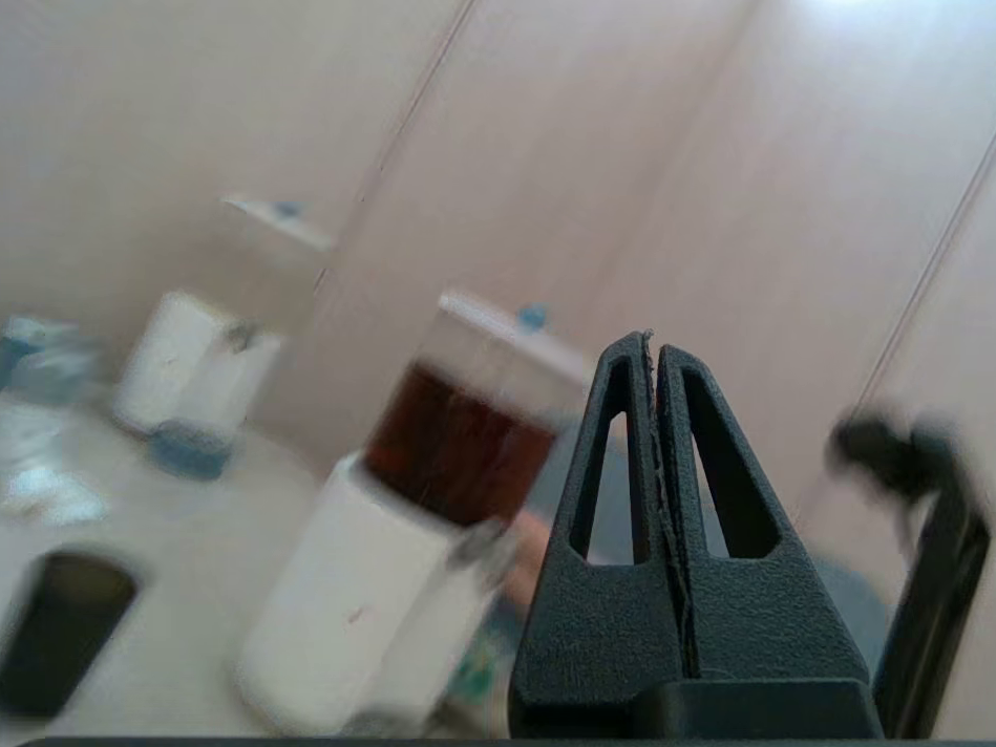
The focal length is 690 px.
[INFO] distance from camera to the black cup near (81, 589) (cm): 54.0
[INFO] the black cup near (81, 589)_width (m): 0.065
